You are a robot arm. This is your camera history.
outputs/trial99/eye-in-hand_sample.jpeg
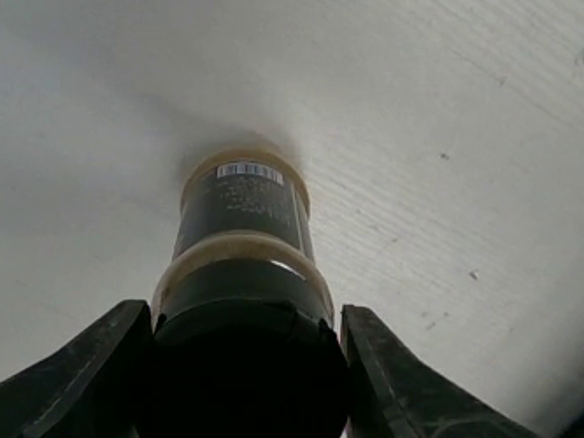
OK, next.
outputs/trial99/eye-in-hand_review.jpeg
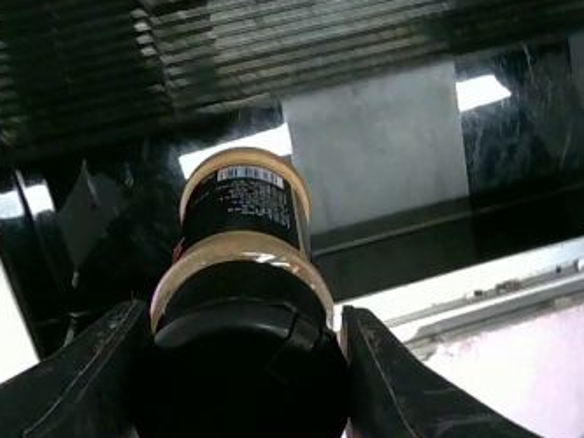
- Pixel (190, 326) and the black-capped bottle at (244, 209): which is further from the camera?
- the black-capped bottle at (244, 209)
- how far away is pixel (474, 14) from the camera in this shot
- about 29.9 centimeters
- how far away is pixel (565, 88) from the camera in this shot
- about 32.3 centimeters
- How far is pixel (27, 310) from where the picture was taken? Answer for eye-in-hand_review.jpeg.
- about 26.8 centimeters
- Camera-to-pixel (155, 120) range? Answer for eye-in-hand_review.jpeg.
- about 27.2 centimeters
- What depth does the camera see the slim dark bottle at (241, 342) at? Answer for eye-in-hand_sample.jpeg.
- about 12.1 centimeters
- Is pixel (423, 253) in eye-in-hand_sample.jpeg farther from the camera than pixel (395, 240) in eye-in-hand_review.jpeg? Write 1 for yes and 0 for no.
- 0
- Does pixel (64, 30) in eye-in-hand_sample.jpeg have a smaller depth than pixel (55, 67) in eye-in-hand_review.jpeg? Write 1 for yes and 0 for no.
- 1
